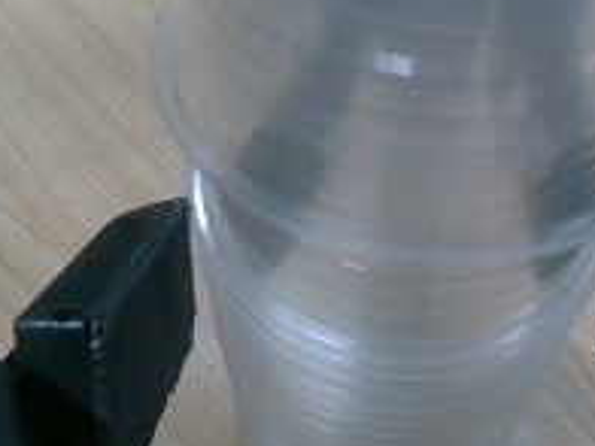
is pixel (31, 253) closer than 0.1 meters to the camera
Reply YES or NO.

NO

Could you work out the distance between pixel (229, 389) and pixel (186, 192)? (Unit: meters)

~0.074 meters

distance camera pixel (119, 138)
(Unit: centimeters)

24.4 centimeters from the camera.

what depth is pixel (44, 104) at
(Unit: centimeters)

Looks like 25.6 centimeters.

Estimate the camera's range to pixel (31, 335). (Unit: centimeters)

Approximately 7.0 centimeters.

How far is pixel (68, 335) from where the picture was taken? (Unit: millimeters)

It's roughly 69 millimeters from the lens.

